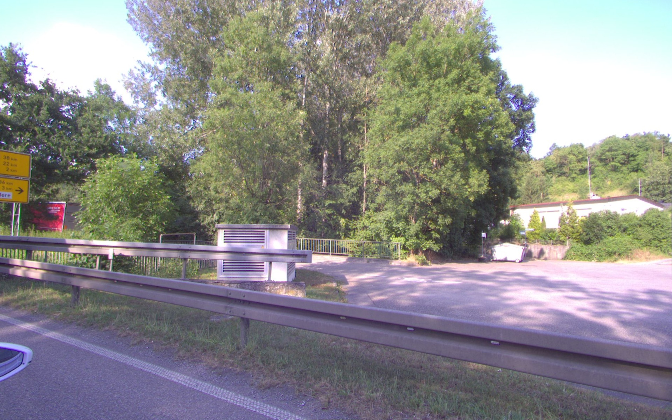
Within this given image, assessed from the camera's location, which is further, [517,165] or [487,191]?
[517,165]

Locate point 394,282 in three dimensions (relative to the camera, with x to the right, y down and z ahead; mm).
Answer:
(2303, 2479, 13479)

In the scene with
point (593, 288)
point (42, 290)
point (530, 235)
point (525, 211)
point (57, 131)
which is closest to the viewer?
point (42, 290)

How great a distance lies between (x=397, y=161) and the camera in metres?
19.7

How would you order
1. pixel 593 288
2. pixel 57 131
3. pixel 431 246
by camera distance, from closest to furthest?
pixel 593 288
pixel 431 246
pixel 57 131

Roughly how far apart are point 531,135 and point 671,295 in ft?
63.0

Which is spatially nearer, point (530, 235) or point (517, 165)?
point (517, 165)

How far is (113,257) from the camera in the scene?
7.85 metres

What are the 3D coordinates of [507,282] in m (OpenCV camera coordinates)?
(6.89, 2.57, 13.84)

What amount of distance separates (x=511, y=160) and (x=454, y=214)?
382 inches

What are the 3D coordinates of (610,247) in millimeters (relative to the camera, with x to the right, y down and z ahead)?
(28714, 3176, 36021)

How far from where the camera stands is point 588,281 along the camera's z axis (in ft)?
47.4

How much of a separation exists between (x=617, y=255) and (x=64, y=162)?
4764 centimetres

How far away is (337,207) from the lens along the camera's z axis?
104 feet

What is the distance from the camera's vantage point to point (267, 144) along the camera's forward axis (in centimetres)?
1198

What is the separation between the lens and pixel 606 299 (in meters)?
10.5

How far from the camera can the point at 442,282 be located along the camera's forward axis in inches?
538

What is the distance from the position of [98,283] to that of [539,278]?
53.3 ft

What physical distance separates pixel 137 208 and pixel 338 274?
9225 mm

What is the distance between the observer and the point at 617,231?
38.1m

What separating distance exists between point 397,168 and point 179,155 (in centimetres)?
2100

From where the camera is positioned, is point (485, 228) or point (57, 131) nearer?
point (57, 131)

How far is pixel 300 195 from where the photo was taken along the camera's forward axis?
41.7 ft
